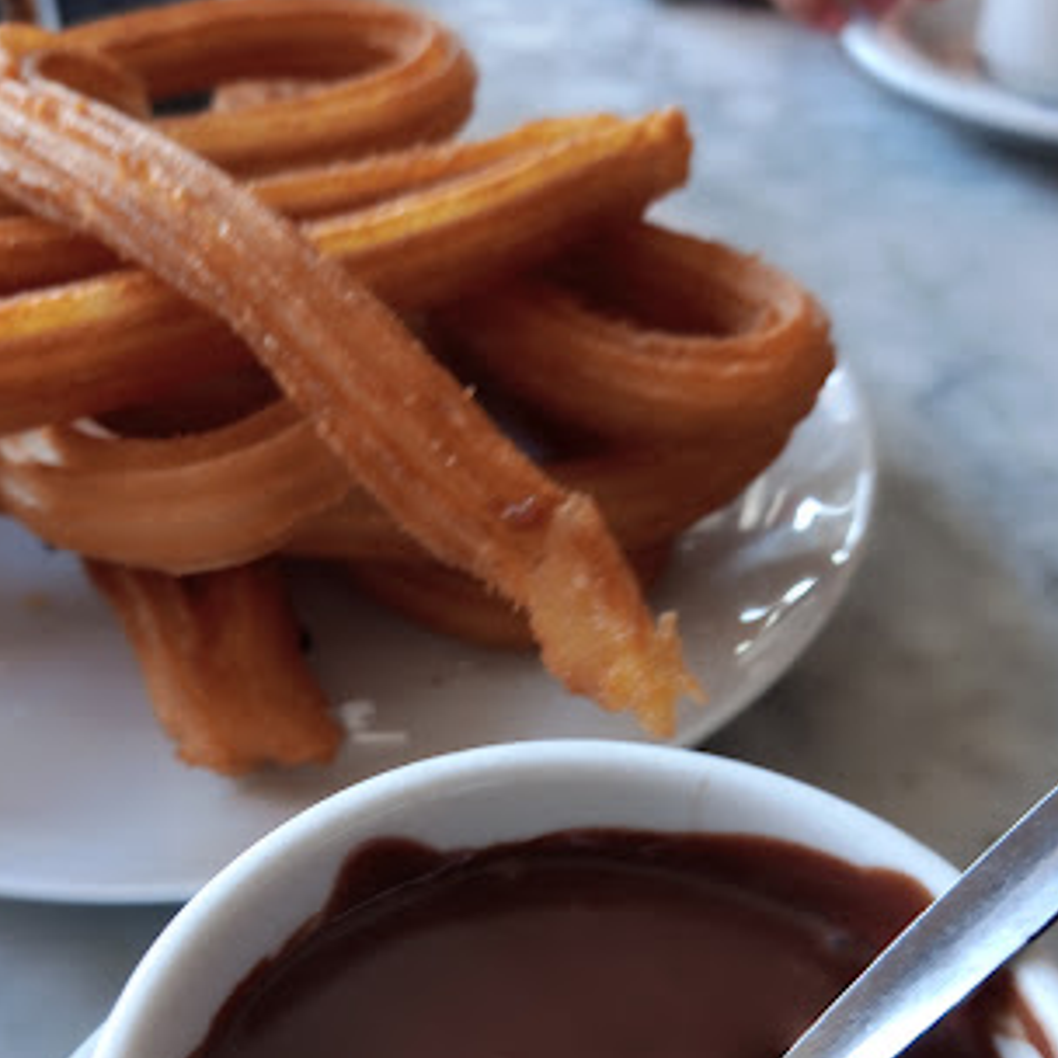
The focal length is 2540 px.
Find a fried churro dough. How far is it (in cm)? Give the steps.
Location: (652, 339)
Edge pixels: (440, 321), (833, 353)
Apparent size = sqrt((833 - 440)^2 + (353 - 321)^2) = 394 px
Actual size ≈ 6.5 cm
Depth = focal length * actual size / apparent size = 2540 * 6.5 / 394 = 41.9 cm
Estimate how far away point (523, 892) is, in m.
0.32
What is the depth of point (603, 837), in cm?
32.4
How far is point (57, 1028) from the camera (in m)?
0.38
